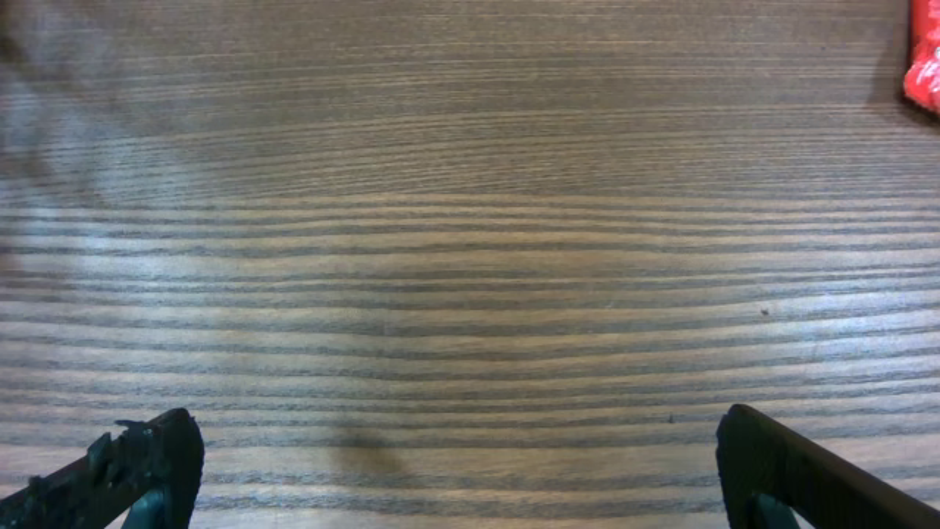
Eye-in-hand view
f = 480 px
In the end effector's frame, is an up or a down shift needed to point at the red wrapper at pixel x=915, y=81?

Shift up.

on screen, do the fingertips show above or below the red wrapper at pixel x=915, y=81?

The fingertips appear below the red wrapper at pixel x=915, y=81 in the frame.

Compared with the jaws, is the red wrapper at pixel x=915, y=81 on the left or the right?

My answer: right.

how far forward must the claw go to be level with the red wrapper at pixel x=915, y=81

Around 6.4 inches to go.

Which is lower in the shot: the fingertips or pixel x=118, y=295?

In the shot, the fingertips appear lower than pixel x=118, y=295.

